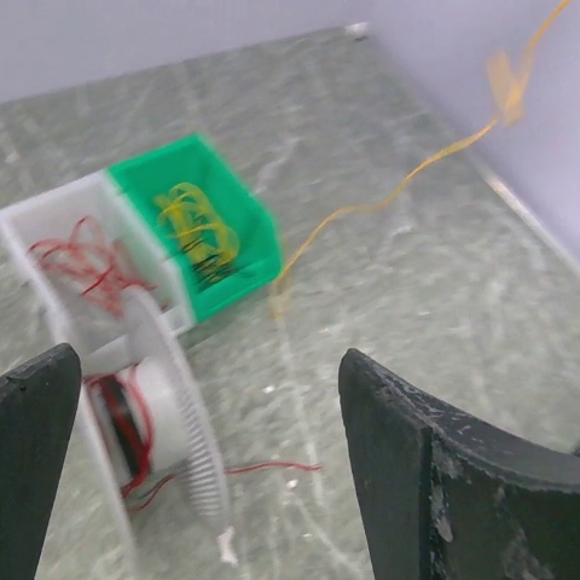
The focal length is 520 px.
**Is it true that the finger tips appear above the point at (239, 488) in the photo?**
Yes.

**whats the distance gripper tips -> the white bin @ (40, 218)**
The gap between the jaw tips and the white bin @ (40, 218) is about 16.4 in.

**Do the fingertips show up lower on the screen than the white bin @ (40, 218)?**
Yes.

